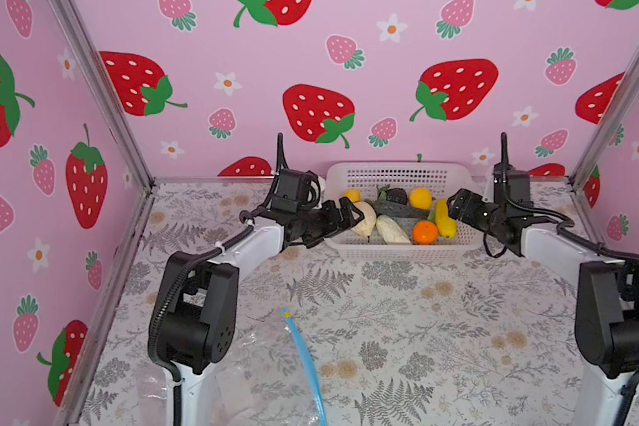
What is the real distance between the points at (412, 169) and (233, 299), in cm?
67.8
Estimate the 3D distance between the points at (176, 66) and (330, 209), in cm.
48.5
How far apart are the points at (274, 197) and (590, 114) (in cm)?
82.4
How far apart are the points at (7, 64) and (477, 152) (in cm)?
103.5
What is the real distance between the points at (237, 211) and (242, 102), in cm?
27.4
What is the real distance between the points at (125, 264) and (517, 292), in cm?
92.6
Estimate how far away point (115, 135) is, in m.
1.12
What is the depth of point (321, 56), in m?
1.01
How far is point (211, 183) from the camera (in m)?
1.23
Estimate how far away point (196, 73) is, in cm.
103.3
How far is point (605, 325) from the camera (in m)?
0.54
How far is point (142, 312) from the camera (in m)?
0.99
